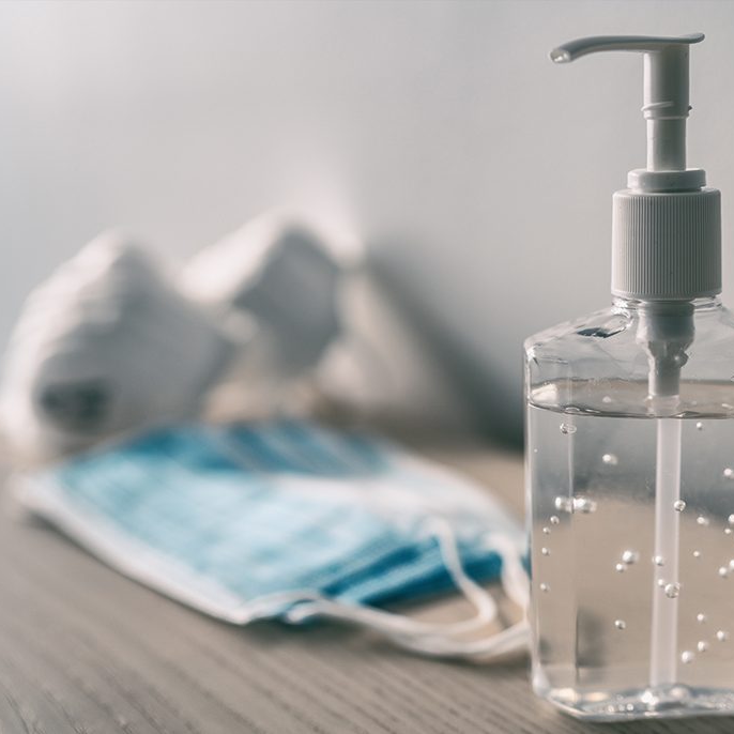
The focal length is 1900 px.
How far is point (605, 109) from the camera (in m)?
0.60
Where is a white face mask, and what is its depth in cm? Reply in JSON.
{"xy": [104, 353], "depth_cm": 67.5}
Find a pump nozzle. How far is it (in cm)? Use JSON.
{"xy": [662, 187], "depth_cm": 45.1}
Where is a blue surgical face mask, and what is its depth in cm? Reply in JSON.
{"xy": [289, 529], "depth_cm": 58.5}
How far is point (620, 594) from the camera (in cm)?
46.6
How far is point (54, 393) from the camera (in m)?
0.67
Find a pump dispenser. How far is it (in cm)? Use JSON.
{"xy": [663, 455], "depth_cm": 46.5}
